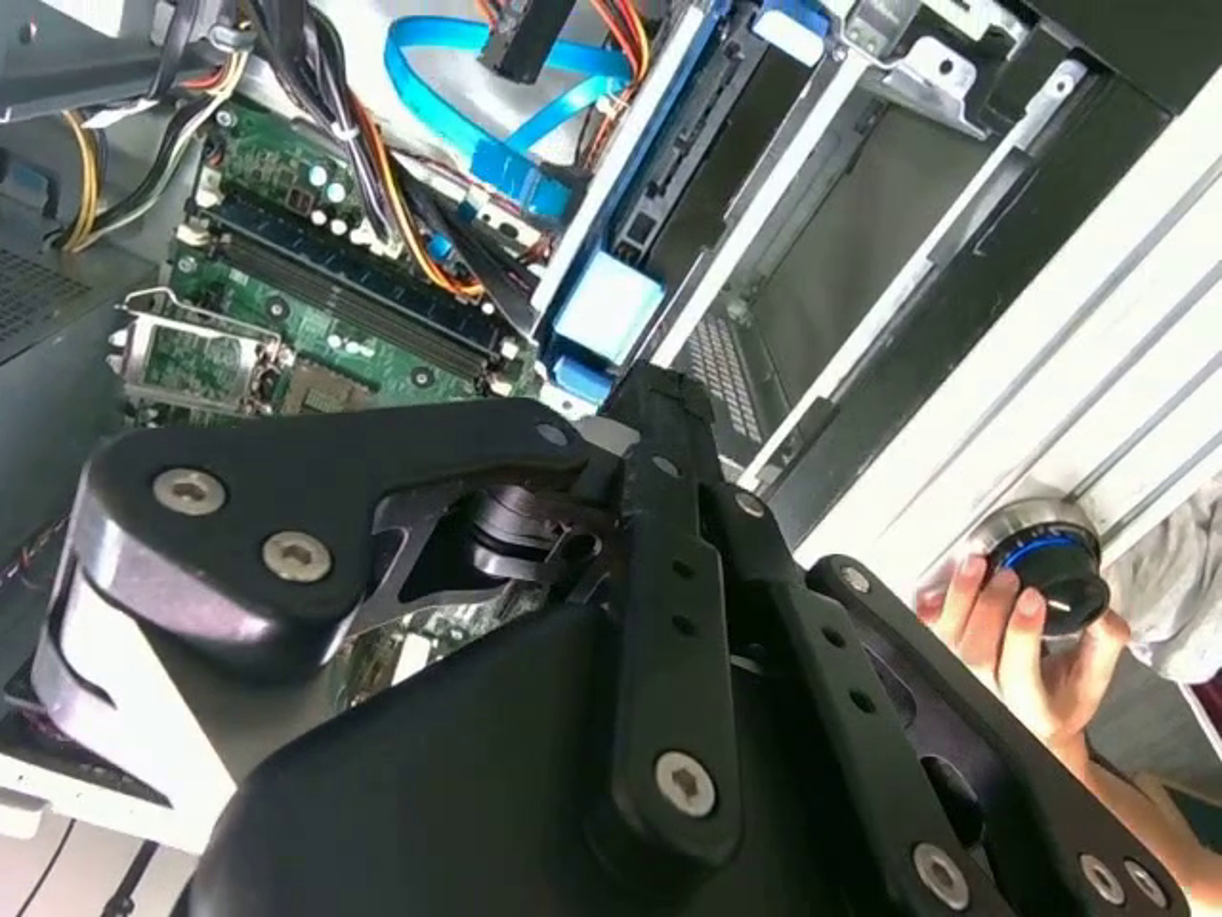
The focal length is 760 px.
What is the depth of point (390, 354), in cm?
37.2
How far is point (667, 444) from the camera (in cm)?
13.4
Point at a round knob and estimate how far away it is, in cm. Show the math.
Location: (1045, 566)
Opposite edges: (1007, 504), (1096, 617)
Apparent size = √((1096 − 1007)² + (617 − 504)²) = 144 px
Actual size ≈ 7.5 cm
Distance from the camera = focal length × actual size / apparent size = 760 × 7.5 / 144 = 39.6 cm
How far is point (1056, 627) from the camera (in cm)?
41.6
